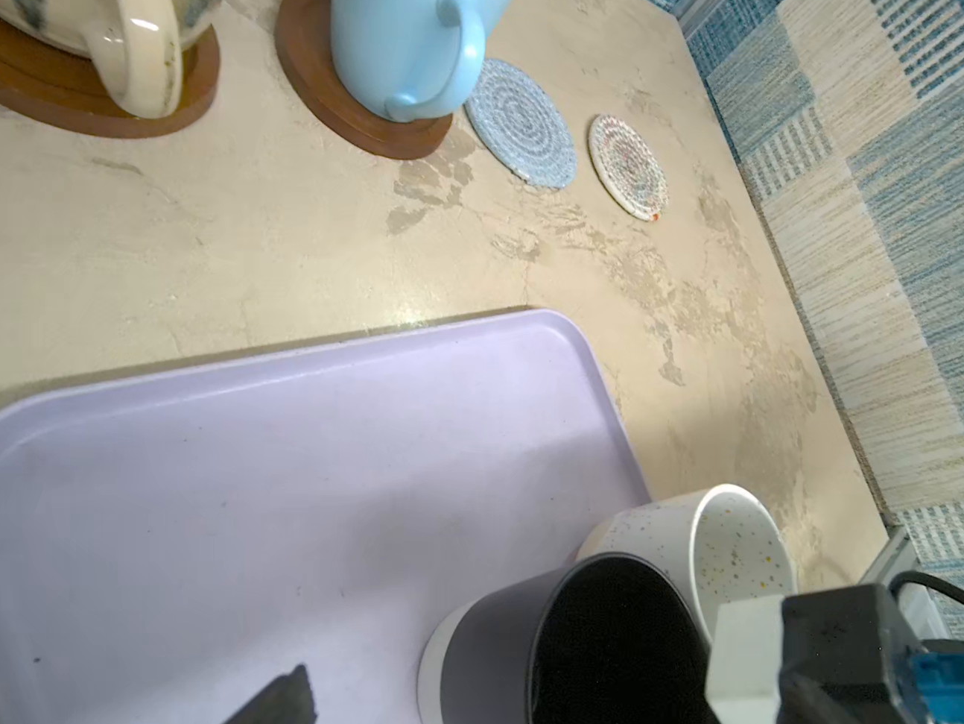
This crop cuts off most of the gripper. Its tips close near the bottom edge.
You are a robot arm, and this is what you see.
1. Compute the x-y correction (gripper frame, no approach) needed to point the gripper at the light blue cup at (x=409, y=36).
64 millimetres to the left, 137 millimetres up
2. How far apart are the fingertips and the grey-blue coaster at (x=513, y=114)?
405 millimetres
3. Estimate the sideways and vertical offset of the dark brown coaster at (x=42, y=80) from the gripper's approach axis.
200 millimetres to the left, 113 millimetres up
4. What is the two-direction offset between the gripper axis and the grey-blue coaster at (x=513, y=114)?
17 millimetres to the left, 113 millimetres up
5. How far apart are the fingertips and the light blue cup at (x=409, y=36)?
291 millimetres
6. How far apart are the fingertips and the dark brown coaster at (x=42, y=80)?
291 millimetres
